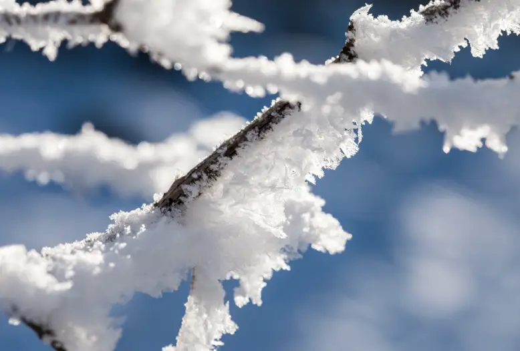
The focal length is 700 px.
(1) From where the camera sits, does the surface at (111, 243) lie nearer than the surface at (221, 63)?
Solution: no
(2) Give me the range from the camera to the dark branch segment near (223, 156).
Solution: 6.6 inches
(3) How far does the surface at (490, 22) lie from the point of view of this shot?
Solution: 6.7 inches
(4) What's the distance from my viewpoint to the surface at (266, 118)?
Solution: 6.6 inches
